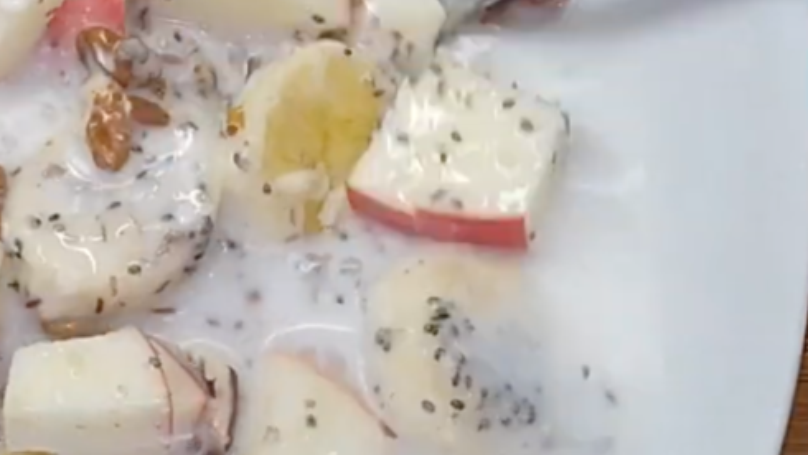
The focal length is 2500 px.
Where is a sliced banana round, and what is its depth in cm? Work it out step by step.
Pixel: (111, 221)
Edge pixels: (17, 279), (216, 157)
Span in the image = sqrt((216 - 17)**2 + (279 - 157)**2) = 233 px
True span ~ 3.3 cm
Depth = focal length * true span / span in the image = 2500 * 3.3 / 233 = 35.4 cm
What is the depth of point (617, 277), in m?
0.362
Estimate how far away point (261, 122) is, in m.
0.357
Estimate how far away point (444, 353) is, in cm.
35.2
